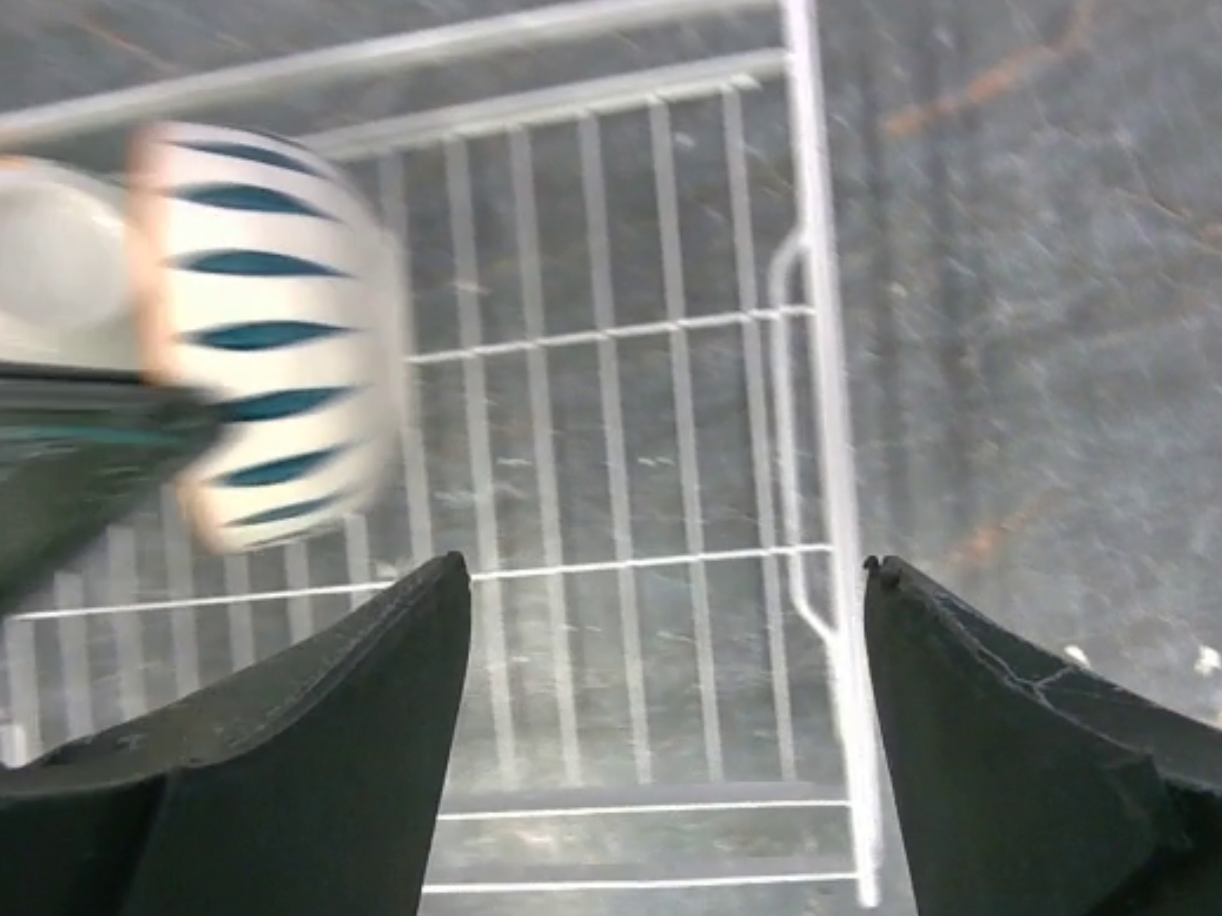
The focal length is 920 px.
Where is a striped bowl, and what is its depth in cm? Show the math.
Location: (264, 274)
Edge pixels: (251, 133), (292, 538)
Size in the image = sqrt((292 - 251)**2 + (538 - 133)**2) = 407 px
Real size ~ 9.7 cm
Depth = focal length * real size / size in the image = 920 * 9.7 / 407 = 21.9 cm
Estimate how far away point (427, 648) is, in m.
0.124
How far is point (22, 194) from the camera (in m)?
0.305
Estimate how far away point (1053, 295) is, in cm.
35.4
